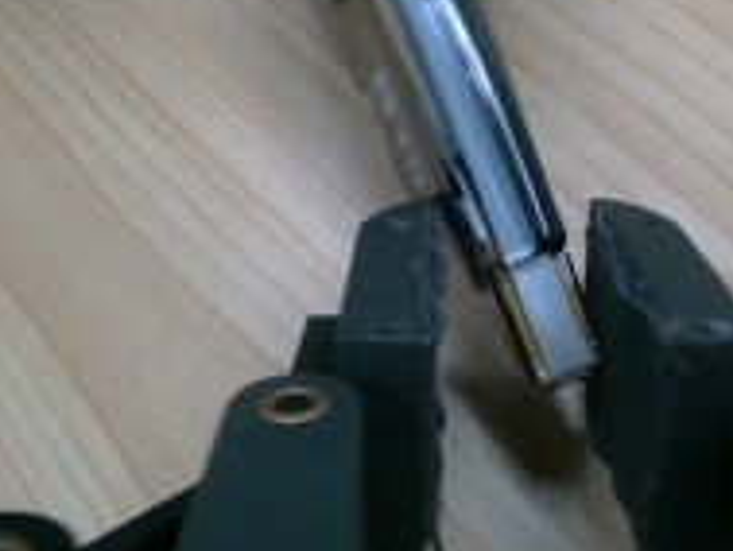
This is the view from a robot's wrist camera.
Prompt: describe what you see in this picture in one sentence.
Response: a dark gripper's two jaws are open around the end of a shiny, silvery and black object above a light wooden surface.

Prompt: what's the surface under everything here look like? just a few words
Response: light wood grain

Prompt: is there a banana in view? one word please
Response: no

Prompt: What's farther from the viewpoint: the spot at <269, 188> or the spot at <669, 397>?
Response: spot at <269, 188>

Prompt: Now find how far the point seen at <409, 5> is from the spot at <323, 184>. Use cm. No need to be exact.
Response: 5

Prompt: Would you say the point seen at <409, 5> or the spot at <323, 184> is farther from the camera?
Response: spot at <323, 184>

